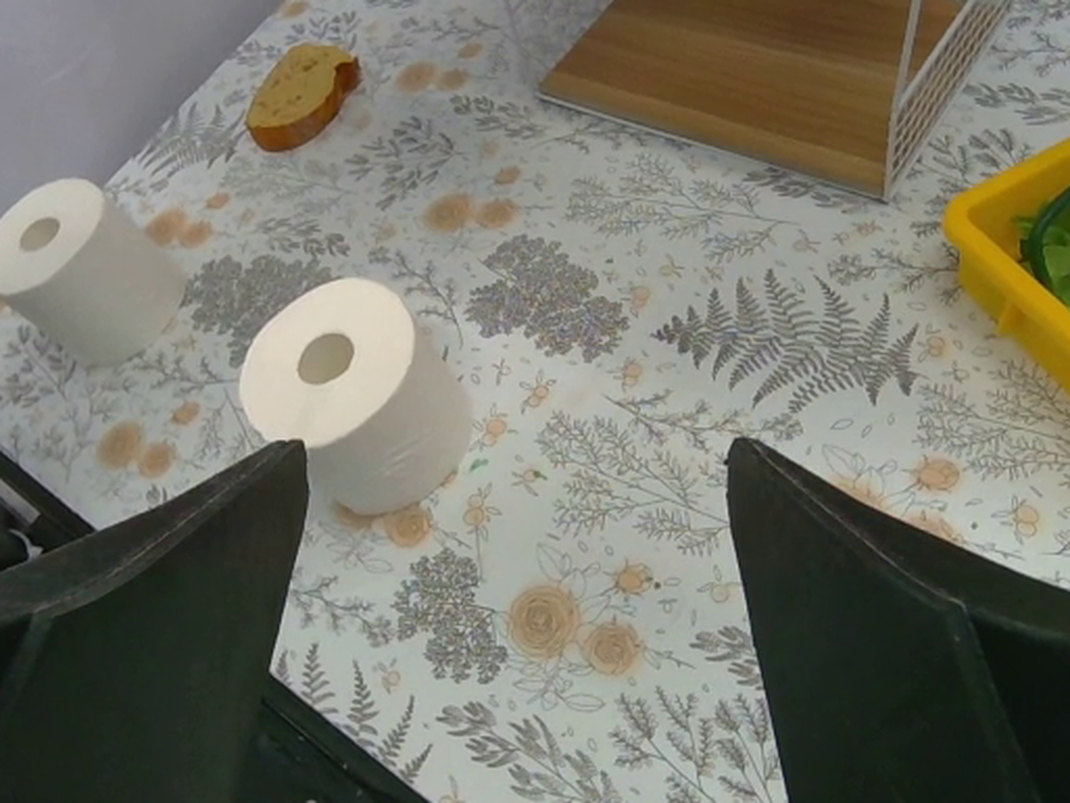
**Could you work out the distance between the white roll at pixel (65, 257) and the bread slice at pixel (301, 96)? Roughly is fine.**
about 0.26 m

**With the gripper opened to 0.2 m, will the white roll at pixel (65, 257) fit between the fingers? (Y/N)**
Y

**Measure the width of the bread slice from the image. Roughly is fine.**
about 0.11 m

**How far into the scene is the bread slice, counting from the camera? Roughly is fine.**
about 0.74 m

